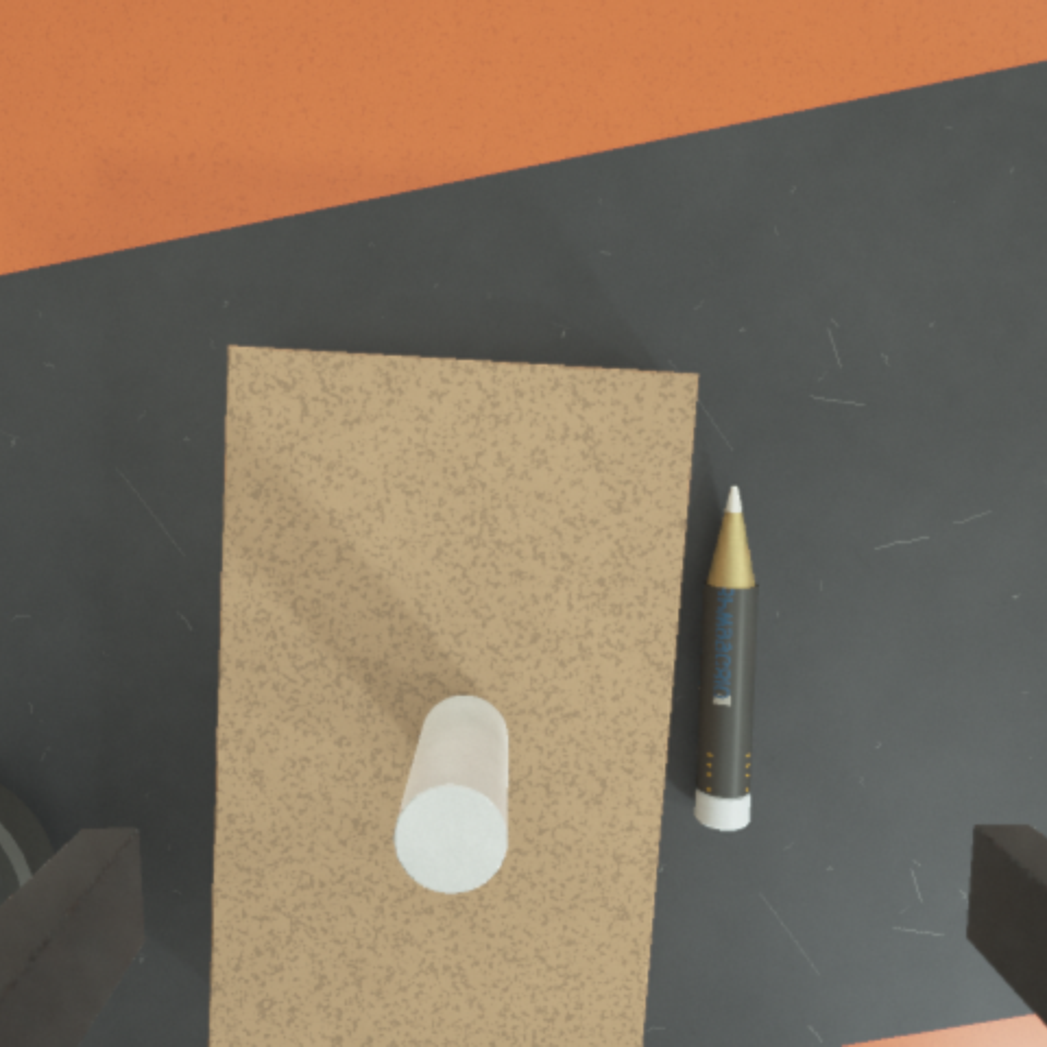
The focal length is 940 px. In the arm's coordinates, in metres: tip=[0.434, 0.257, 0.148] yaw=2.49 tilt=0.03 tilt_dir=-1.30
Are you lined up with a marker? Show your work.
Marker: at (727, 679)
Going straight down, the gripper lands at: (528, 609)
Error right in the picture ≈ 0.068 m
Error up in the picture ≈ -0.032 m
Picture right, in the arm's axes = (cos(yaw), sin(yaw)) = (cos(2.49), sin(2.49)) = (-0.795, 0.606)
Picture up, in the arm's axes = (-sin(yaw), cos(yaw)) = (-0.606, -0.795)
Move = error right · picture right + error up · picture up = 0.068 · (-0.795, 0.606) + (-0.032) · (-0.606, -0.795) = (-0.035, 0.067) m
New position = tip + move = (0.434, 0.257) + (-0.035, 0.067) = (0.399, 0.324) m
Distance to move = √((-0.035)² + 0.067²) = 0.076 m
Lined up (within 0.02 m)? 0.076 ≥ 0.02, so no
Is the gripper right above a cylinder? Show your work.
Cylinder: at (456, 797)
Going straight down, the gripper lands at: (528, 609)
Error right in the picture ≈ -0.018 m
Error up in the picture ≈ -0.029 m
Picture right, in the arm's axes = (cos(yaw), sin(yaw)) = (cos(2.49), sin(2.49)) = (-0.795, 0.606)
Picture up, in the arm's axes = (-sin(yaw), cos(yaw)) = (-0.606, -0.795)
Move = error right · picture right + error up · picture up = -0.018 · (-0.795, 0.606) + (-0.029) · (-0.606, -0.795) = (0.032, 0.012) m
New position = tip + move = (0.434, 0.257) + (0.032, 0.012) = (0.466, 0.269) m
Distance to move = √(0.032² + 0.012²) = 0.034 m
Lined up (within 0.02 m)? 0.034 ≥ 0.02, so no
